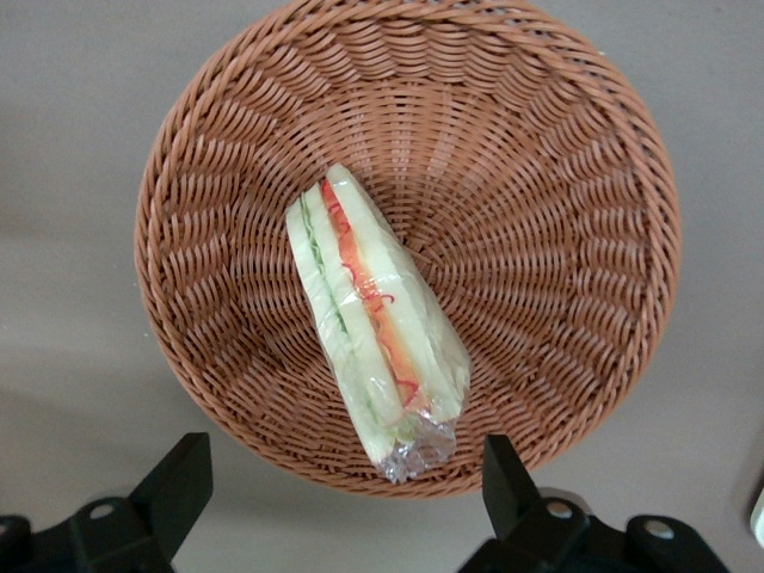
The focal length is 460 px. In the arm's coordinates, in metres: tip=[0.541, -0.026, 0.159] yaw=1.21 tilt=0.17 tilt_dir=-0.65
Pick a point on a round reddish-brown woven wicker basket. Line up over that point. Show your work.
Round reddish-brown woven wicker basket: at (507, 152)
Where the gripper would land: (361, 381)
Offset right in the image ~ 0.076 m
Offset up in the image ~ 0.093 m
Image right, in the arm's axes = (cos(yaw), sin(yaw)) = (cos(1.21), sin(1.21)) = (0.353, 0.936)
Image up, in the arm's axes = (-sin(yaw), cos(yaw)) = (-0.936, 0.353)
Move = offset right * image right + offset up * image up = 0.076 * (0.353, 0.936) + 0.093 * (-0.936, 0.353) = (-0.060, 0.104) m
Goal = tip + move = (0.541, -0.026) + (-0.060, 0.104) = (0.481, 0.078) m
Length of the move = sqrt((-0.060)**2 + 0.104**2) = 0.120 m
Already lined up (within 0.02 m)? 0.120 >= 0.02, so no
